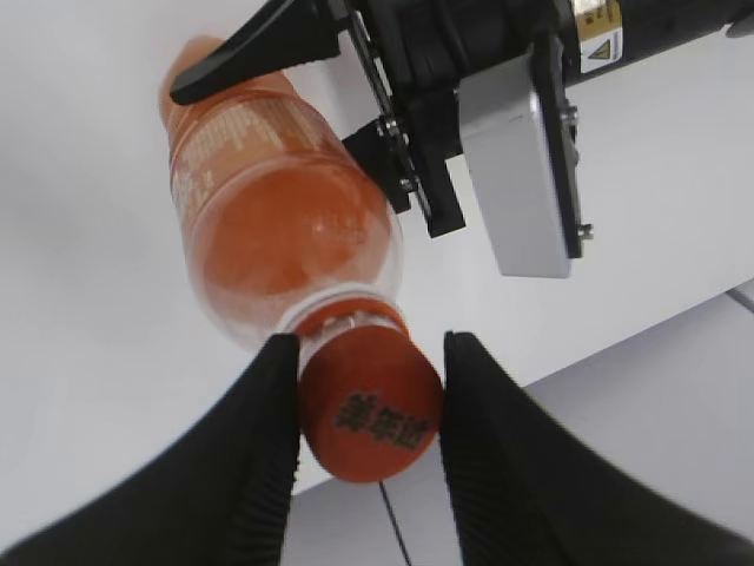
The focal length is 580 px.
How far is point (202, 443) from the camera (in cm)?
8.0
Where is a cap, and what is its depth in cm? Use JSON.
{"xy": [372, 407], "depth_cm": 10.8}
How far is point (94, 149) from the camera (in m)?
0.309
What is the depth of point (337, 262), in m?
0.155
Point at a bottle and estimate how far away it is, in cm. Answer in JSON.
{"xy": [283, 224], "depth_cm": 15.3}
